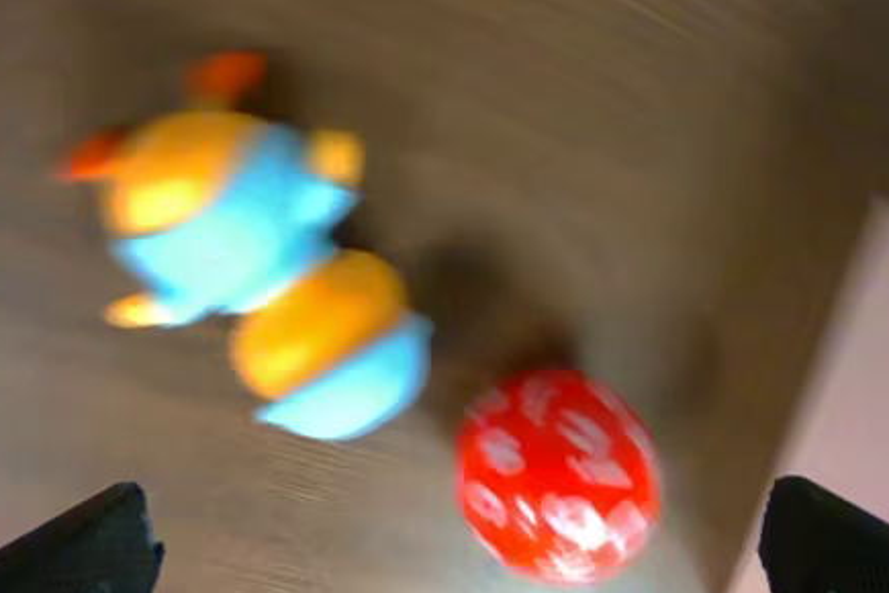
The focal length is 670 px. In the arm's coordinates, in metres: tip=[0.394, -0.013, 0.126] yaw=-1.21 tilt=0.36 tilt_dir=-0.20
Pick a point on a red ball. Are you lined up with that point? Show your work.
Red ball: at (556, 483)
Going straight down, the gripper lands at: (397, 354)
Offset right in the picture ≈ 0.043 m
Offset up in the picture ≈ -0.036 m
Picture right, in the arm's axes = (cos(yaw), sin(yaw)) = (cos(-1.21), sin(-1.21)) = (0.353, -0.936)
Picture up, in the arm's axes = (-sin(yaw), cos(yaw)) = (0.936, 0.353)
Move = offset right * picture right + offset up * picture up = 0.043 * (0.353, -0.936) + (-0.036) * (0.936, 0.353) = (-0.019, -0.053) m
Target = tip + move = (0.394, -0.013) + (-0.019, -0.053) = (0.375, -0.066) m
Length of the move = sqrt((-0.019)^2 + (-0.053)^2) = 0.056 m
Lined up (within 0.02 m)? 0.056 >= 0.02, so no
